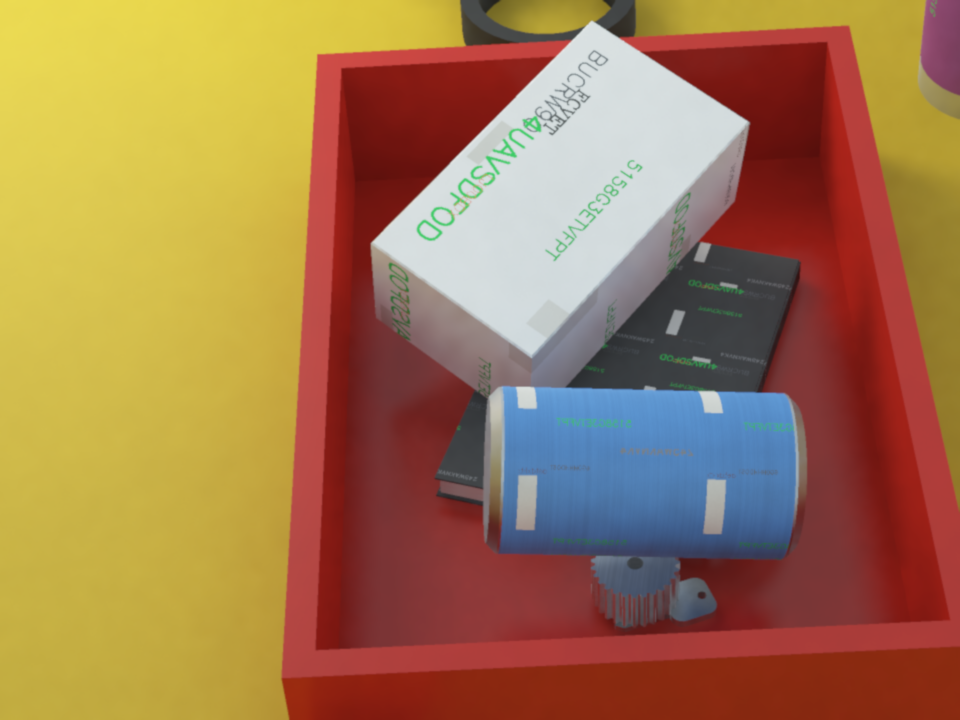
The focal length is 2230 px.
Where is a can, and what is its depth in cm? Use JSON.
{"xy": [643, 473], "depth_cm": 85.1}
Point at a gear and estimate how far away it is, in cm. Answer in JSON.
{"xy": [635, 587], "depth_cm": 90.6}
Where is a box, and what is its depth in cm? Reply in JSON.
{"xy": [558, 218], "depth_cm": 96.4}
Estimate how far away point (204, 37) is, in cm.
123.3
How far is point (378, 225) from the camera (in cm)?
110.8
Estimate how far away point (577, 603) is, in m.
0.931
